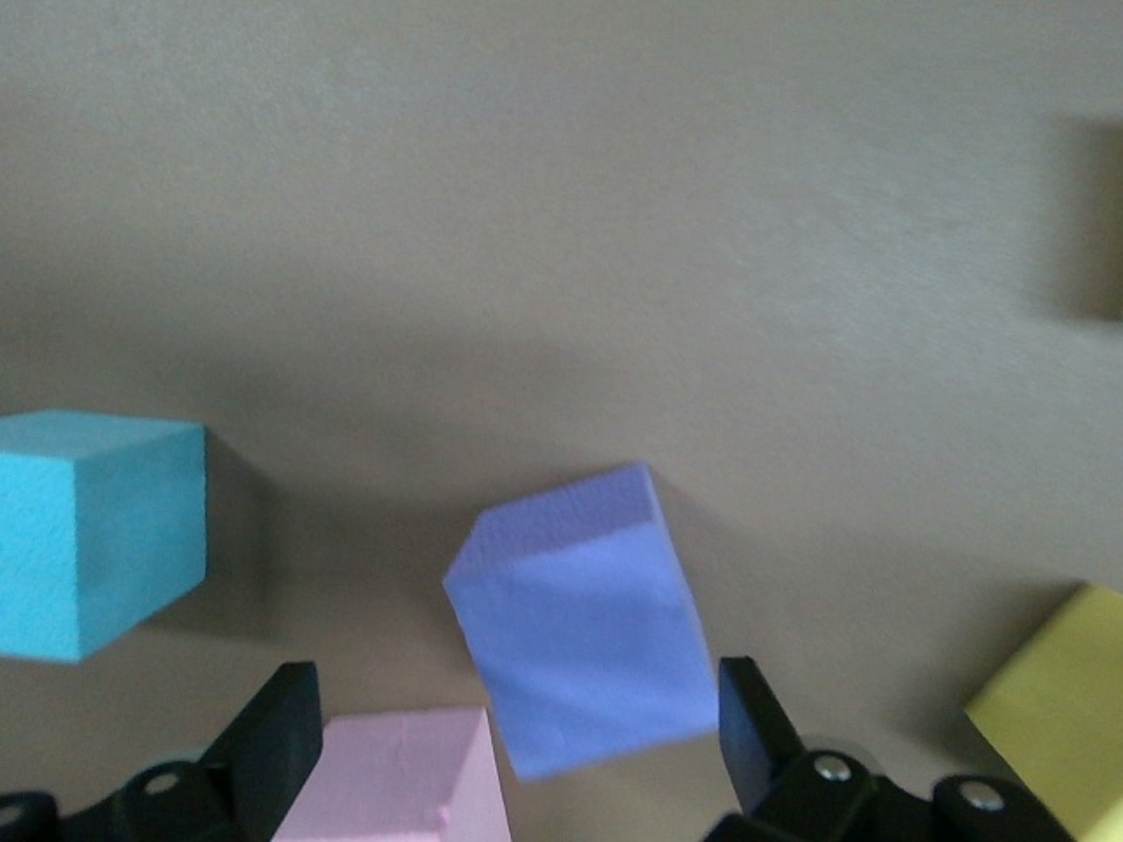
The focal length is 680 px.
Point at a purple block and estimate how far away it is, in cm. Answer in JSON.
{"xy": [567, 588], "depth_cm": 16.6}
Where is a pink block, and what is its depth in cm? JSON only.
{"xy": [395, 776], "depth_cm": 21.5}
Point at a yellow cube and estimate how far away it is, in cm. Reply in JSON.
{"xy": [1050, 709], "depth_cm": 20.2}
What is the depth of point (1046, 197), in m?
0.20
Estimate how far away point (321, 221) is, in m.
0.22
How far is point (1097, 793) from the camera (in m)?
0.18
